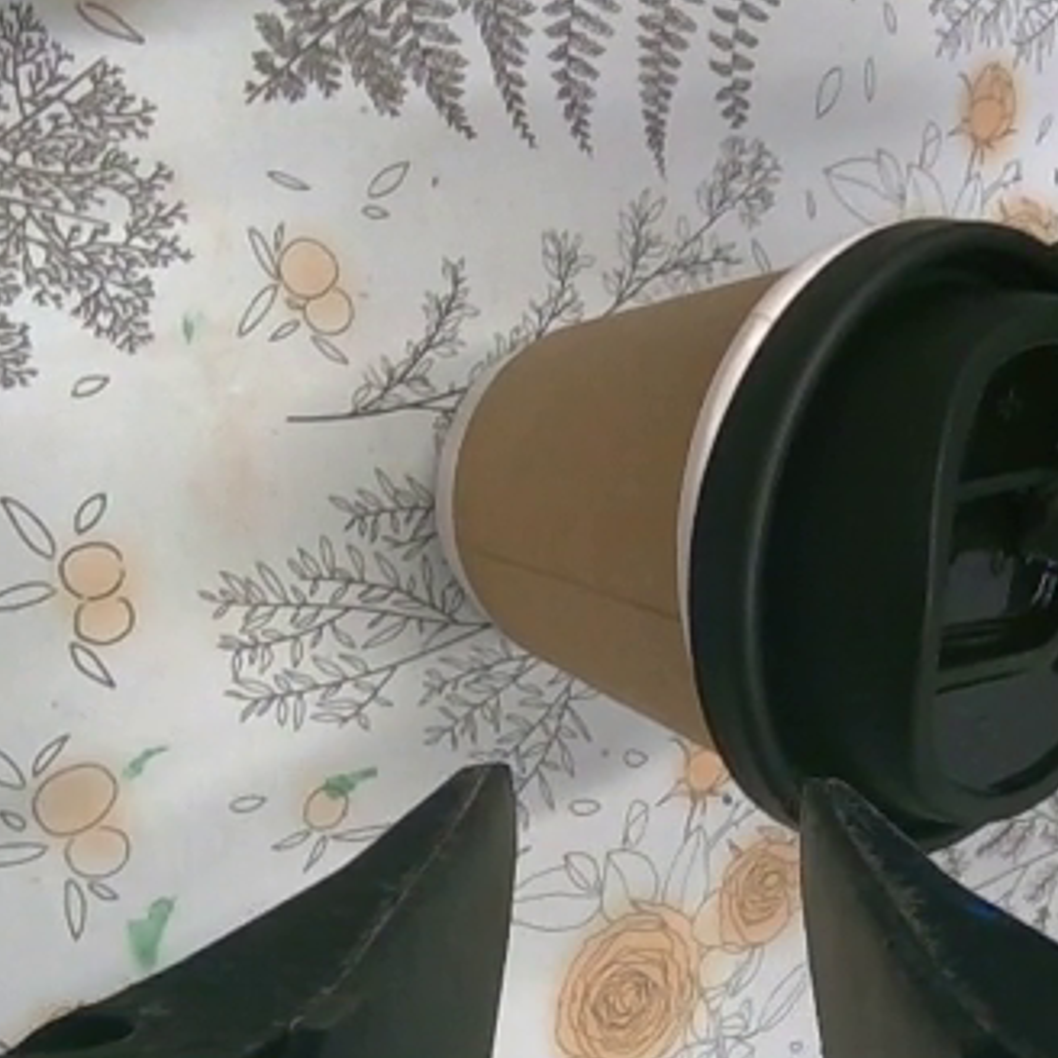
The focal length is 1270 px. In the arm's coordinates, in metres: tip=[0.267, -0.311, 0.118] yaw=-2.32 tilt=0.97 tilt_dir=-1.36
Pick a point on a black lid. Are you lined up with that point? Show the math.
Black lid: pixel (888, 649)
Going straight down, the gripper lands at: (304, 698)
Gap right in the image ≈ 0.021 m
Gap up in the image ≈ 0.018 m
Image right, in the arm's axes = (cos(yaw), sin(yaw)) = (cos(-2.32), sin(-2.32)) = (-0.681, -0.732)
Image up, in the arm's axes = (-sin(yaw), cos(yaw)) = (0.732, -0.681)
Move = gap right × image right + gap up × image up = 0.021 × (-0.681, -0.732) + 0.018 × (0.732, -0.681) = (-0.001, -0.028) m
New position = tip + move = (0.267, -0.311) + (-0.001, -0.028) = (0.266, -0.339) m
Length of the move = √((-0.001)² + (-0.028)²) = 0.028 m
Lined up (within 0.02 m)? 0.028 ≥ 0.02, so no
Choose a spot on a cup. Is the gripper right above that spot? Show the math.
Cup: pixel (743, 504)
Going straight down, the gripper lands at: (304, 698)
Gap right in the image ≈ 0.010 m
Gap up in the image ≈ 0.035 m
Image right, in the arm's axes = (cos(yaw), sin(yaw)) = (cos(-2.32), sin(-2.32)) = (-0.681, -0.732)
Image up, in the arm's axes = (-sin(yaw), cos(yaw)) = (0.732, -0.681)
Move = gap right × image right + gap up × image up = 0.010 × (-0.681, -0.732) + 0.035 × (0.732, -0.681) = (0.019, -0.031) m
New position = tip + move = (0.267, -0.311) + (0.019, -0.031) = (0.286, -0.342) m
Length of the move = √(0.019² + (-0.031)²) = 0.036 m
Lined up (within 0.02 m)? 0.036 ≥ 0.02, so no
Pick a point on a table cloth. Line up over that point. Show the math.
Table cloth: pixel (104, 230)
Going straight down, the gripper lands at: (304, 698)
Gap right in the image ≈ -0.031 m
Gap up in the image ≈ 0.075 m
Image right, in the arm's axes = (cos(yaw), sin(yaw)) = (cos(-2.32), sin(-2.32)) = (-0.681, -0.732)
Image up, in the arm's axes = (-sin(yaw), cos(yaw)) = (0.732, -0.681)
Move = gap right × image right + gap up × image up = -0.031 × (-0.681, -0.732) + 0.075 × (0.732, -0.681) = (0.076, -0.028) m
New position = tip + move = (0.267, -0.311) + (0.076, -0.028) = (0.343, -0.339) m
Length of the move = √(0.076² + (-0.028)²) = 0.081 m
Lined up before moving (within 0.02 m)? 0.081 ≥ 0.02, so no
